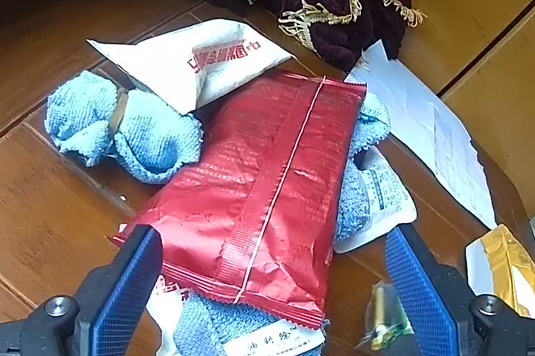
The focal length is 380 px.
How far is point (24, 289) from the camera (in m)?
0.11
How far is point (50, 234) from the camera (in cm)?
12.8
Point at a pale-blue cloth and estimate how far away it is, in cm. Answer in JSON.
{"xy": [154, 140], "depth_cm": 15.9}
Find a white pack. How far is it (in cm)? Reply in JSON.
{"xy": [191, 65], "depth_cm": 18.0}
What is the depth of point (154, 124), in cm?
15.8
